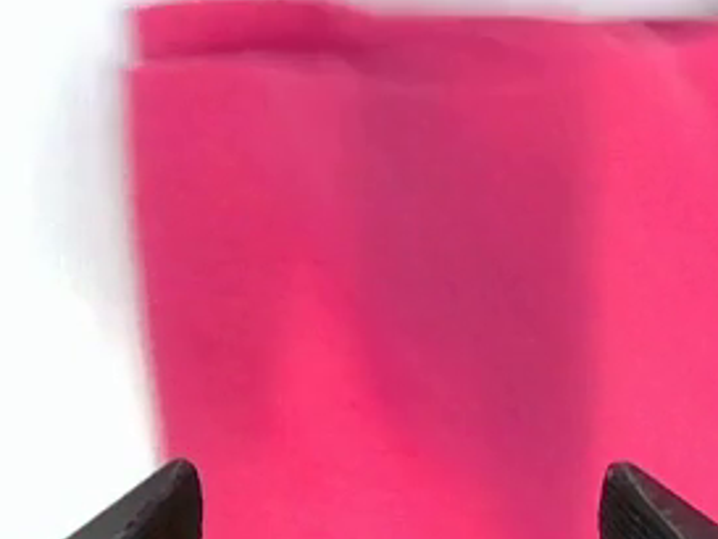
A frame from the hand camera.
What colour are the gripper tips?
Black
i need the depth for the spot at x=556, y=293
25.3 cm
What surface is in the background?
The background is a plain white surface.
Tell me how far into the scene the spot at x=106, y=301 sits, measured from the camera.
27.2 cm
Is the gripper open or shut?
The gripper is open, with its two tips wide apart.
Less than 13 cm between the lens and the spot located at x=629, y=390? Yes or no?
No
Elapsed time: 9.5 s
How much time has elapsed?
9.5 seconds have elapsed.
